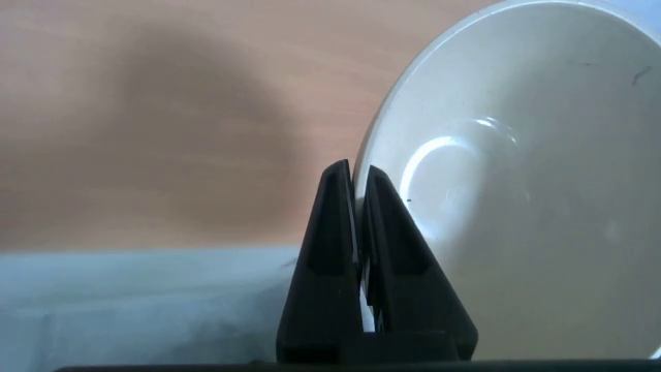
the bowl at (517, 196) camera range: 15.8cm.
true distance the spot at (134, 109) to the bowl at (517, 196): 22.3cm.
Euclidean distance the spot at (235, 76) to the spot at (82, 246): 15.6cm.
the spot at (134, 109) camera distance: 21.1cm.
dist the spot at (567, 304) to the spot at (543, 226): 3.4cm.
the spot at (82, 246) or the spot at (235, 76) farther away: The spot at (235, 76).
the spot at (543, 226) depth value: 15.4cm.
